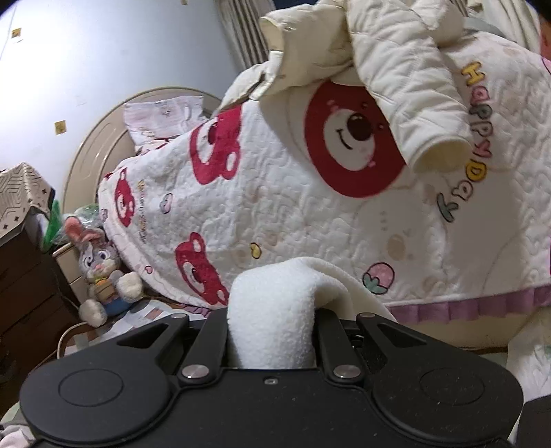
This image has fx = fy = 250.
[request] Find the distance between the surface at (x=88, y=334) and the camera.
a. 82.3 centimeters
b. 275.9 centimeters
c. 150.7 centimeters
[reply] a. 82.3 centimeters
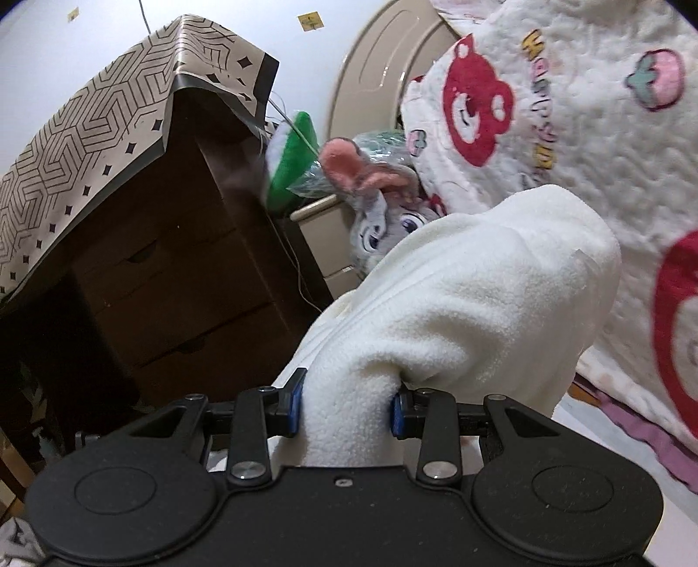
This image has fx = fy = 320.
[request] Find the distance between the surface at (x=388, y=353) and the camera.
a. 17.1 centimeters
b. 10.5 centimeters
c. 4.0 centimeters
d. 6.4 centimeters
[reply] b. 10.5 centimeters
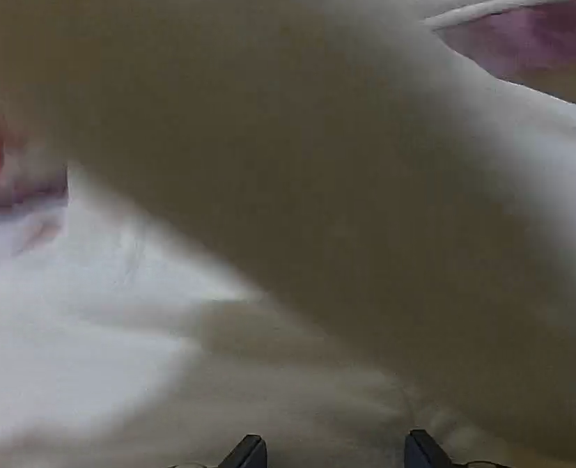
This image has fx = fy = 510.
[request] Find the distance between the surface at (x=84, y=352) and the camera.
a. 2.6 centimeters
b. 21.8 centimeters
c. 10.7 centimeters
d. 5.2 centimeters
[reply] b. 21.8 centimeters
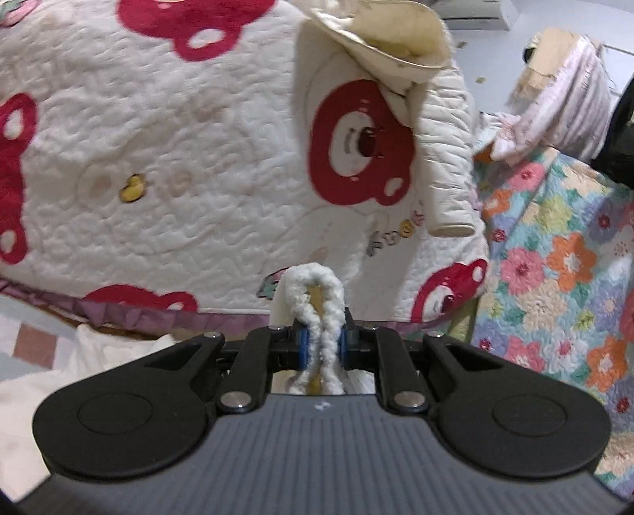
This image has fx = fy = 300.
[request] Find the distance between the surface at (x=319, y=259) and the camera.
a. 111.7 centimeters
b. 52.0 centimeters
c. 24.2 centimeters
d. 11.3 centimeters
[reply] b. 52.0 centimeters
